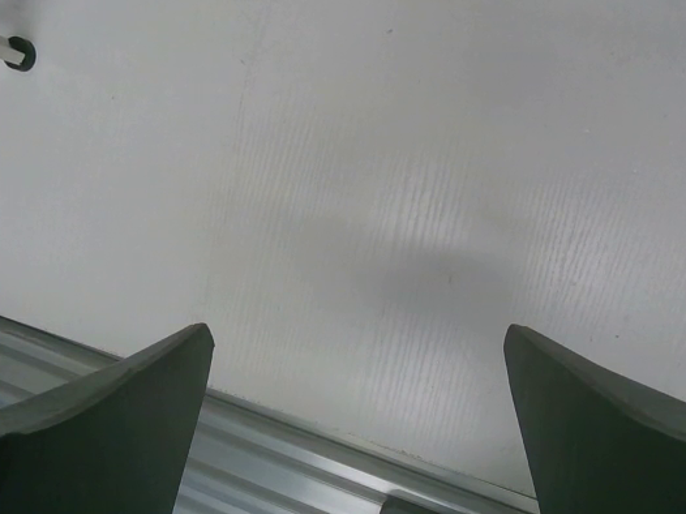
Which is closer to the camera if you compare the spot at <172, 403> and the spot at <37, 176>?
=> the spot at <172, 403>
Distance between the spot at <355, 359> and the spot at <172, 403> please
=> 22.2 cm
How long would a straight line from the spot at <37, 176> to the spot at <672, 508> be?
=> 43.9 cm
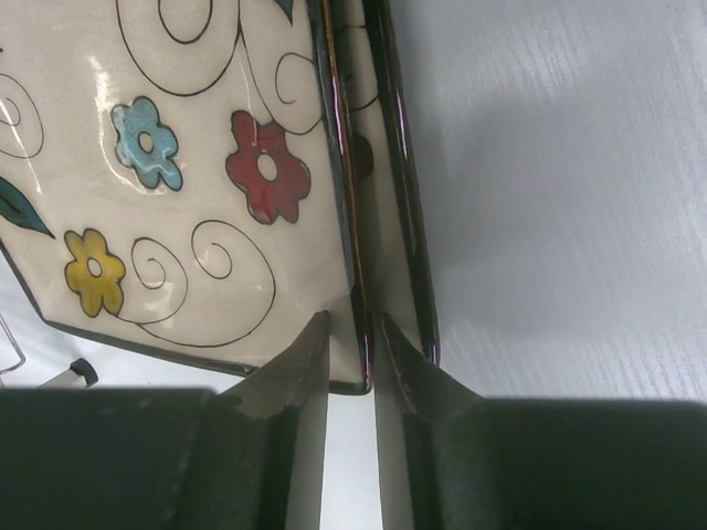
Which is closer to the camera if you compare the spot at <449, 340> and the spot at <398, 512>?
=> the spot at <398, 512>
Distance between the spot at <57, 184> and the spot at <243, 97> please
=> 12.2 cm
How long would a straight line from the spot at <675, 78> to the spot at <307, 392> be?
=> 10.7 cm
